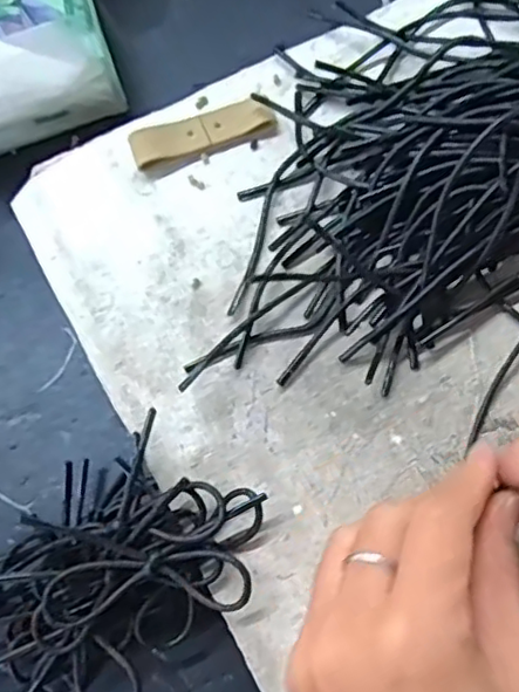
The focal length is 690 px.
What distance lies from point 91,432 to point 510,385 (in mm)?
180

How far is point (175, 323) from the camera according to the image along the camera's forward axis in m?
0.290

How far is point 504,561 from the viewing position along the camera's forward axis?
190 millimetres

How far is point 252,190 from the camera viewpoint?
0.303 metres

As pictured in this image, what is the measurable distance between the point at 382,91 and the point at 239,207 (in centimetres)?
7.6

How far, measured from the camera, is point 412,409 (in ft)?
0.867

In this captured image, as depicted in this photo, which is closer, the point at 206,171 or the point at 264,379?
the point at 264,379

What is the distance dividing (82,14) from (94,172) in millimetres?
63

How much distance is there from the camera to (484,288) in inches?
10.63

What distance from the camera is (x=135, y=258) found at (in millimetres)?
302

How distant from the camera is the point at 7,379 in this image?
327 millimetres

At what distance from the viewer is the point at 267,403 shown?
0.901 feet

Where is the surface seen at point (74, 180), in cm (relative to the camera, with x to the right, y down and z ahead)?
(-7.5, -6.7, 31.6)

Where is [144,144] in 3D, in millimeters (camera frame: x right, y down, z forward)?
(-45, -81, 308)

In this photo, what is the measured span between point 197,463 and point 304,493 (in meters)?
0.043

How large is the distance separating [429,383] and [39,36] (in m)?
0.205

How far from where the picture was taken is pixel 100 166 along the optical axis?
1.033 ft

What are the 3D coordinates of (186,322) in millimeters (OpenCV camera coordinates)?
(-27, -8, 289)

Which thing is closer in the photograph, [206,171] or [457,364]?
[457,364]

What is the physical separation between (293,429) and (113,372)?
0.076 meters
